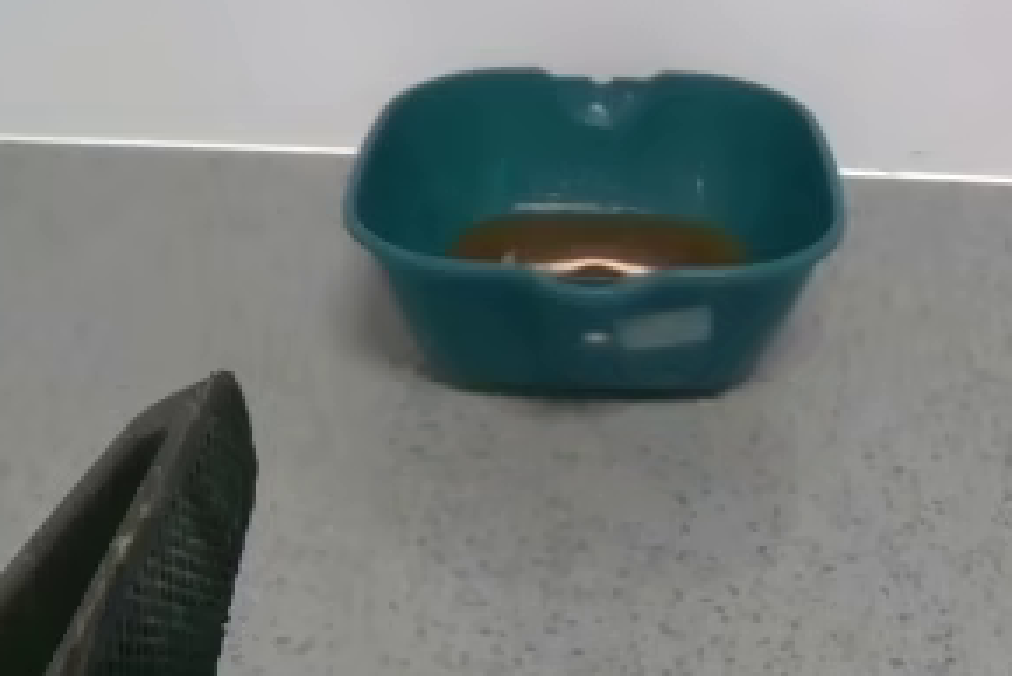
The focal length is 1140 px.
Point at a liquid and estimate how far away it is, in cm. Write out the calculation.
Pixel: (586, 246)
Edges: (453, 246), (740, 246)
Size in the image = 740 - 453 = 287 px
Physical size ≈ 14.9 cm
Distance = focal length × physical size / size in the image = 1140 × 14.9 / 287 = 59.2 cm
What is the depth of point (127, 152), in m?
0.697
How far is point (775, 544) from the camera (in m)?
0.431
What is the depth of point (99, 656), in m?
0.084
